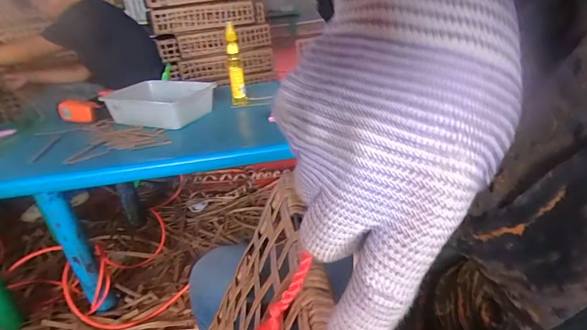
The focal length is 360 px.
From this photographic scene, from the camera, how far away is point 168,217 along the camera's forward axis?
4.843 ft

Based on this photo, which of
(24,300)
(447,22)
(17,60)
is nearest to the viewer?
(447,22)

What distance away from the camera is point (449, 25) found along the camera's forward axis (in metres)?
0.114

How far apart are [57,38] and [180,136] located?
1014 mm

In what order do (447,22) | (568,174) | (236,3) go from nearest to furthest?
(447,22) < (568,174) < (236,3)

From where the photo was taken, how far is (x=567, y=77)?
0.138m

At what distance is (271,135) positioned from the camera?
951mm

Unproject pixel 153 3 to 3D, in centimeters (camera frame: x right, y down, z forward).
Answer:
(-84.3, -97.0, 217.8)

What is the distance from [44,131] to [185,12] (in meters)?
1.393

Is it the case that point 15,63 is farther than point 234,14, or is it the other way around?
point 234,14

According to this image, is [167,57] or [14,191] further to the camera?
[167,57]

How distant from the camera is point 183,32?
7.241 ft

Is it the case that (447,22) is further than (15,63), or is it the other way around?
(15,63)

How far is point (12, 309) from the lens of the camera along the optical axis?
976mm

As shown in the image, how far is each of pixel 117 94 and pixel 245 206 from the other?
2.327 ft

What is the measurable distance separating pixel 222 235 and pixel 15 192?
697 millimetres

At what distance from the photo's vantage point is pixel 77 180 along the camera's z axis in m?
0.763

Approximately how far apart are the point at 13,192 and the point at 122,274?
54.4 centimetres

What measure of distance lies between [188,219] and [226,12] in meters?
1.355

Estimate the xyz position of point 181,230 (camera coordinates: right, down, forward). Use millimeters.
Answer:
(-430, 251, 1394)

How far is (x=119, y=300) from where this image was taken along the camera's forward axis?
41.42 inches

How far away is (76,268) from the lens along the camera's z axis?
962mm

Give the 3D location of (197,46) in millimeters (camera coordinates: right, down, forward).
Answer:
(-603, -745, 2266)
